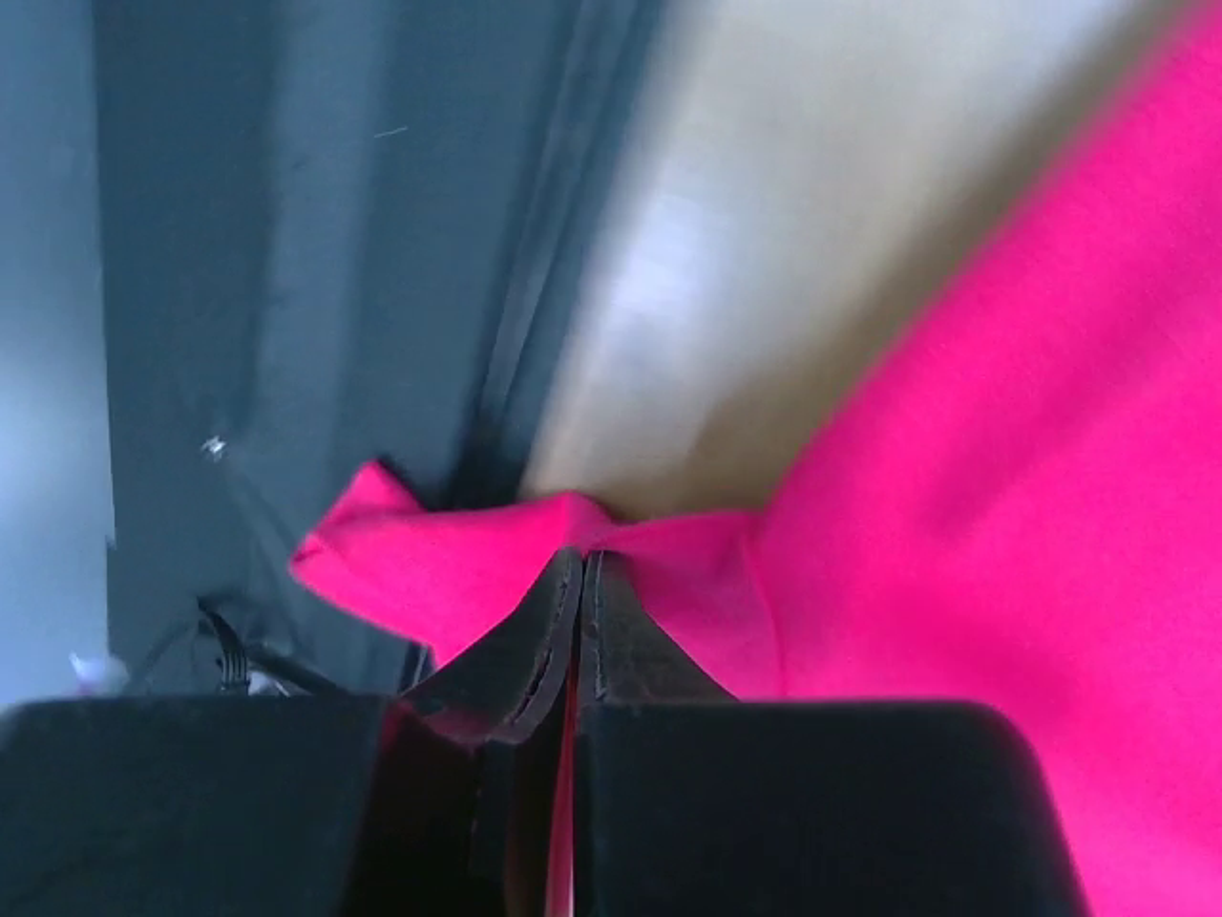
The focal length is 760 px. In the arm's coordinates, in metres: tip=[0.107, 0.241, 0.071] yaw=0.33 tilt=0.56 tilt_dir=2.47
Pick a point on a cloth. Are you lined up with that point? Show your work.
Cloth: pixel (995, 535)
Where the gripper would land: (653, 472)
Gap right in the picture ≈ 0.076 m
Gap up in the picture ≈ 0.003 m
Picture right, in the arm's axes = (cos(yaw), sin(yaw)) = (cos(0.33), sin(0.33)) = (0.946, 0.324)
Picture up, in the arm's axes = (-sin(yaw), cos(yaw)) = (-0.324, 0.946)
Move = gap right × picture right + gap up × picture up = 0.076 × (0.946, 0.324) + 0.003 × (-0.324, 0.946) = (0.071, 0.027) m
New position = tip + move = (0.107, 0.241) + (0.071, 0.027) = (0.178, 0.268) m
Distance to move = √(0.071² + 0.027²) = 0.076 m
Lined up (within 0.02 m)? 0.076 ≥ 0.02, so no
